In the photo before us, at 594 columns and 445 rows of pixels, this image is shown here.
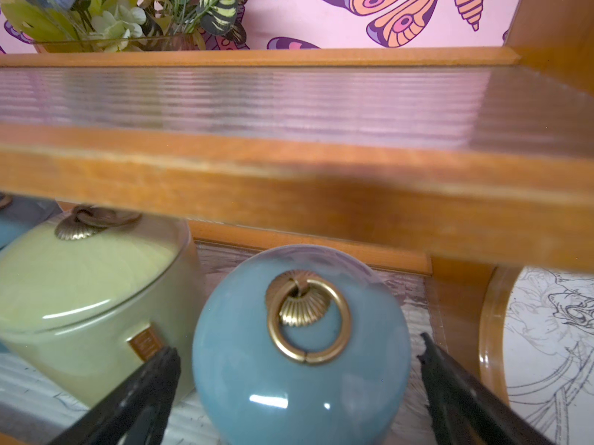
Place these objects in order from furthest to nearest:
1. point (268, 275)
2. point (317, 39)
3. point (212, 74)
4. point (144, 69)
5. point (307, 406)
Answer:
point (317, 39) > point (144, 69) > point (212, 74) > point (268, 275) > point (307, 406)

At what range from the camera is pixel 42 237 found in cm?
10.7

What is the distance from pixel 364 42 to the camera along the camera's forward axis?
404 millimetres

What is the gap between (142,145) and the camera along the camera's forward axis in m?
0.051

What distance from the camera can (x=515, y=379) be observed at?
15.8 cm

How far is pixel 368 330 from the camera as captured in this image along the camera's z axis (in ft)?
0.277

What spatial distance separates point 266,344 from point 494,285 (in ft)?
0.364

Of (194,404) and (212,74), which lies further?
(194,404)

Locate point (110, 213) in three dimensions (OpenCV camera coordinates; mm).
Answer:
(-85, -4, 113)

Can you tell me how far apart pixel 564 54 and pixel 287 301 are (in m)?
0.126

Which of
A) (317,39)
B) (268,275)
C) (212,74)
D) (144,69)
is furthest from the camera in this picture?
(317,39)

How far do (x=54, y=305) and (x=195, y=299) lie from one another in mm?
53

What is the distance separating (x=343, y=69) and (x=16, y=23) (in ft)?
1.131

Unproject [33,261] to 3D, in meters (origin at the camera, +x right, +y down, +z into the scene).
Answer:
(-0.107, 0.015, 0.102)

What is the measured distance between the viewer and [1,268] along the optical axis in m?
0.104

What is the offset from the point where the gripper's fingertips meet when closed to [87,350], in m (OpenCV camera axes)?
(-0.084, -0.002, 0.004)

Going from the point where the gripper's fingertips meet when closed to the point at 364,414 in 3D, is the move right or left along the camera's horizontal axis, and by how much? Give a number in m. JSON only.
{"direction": "right", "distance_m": 0.019}

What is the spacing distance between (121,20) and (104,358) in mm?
313

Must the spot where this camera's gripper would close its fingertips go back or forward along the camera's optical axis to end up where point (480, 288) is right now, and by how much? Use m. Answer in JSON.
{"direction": "forward", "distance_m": 0.030}

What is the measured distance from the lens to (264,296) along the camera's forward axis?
0.090m

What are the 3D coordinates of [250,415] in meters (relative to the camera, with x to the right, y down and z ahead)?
(-0.013, 0.052, 0.073)

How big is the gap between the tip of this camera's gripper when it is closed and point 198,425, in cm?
9.3

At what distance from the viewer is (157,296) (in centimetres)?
10.7

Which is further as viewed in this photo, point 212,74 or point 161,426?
point 212,74

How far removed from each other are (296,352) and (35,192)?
78mm

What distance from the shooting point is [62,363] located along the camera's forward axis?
101 millimetres
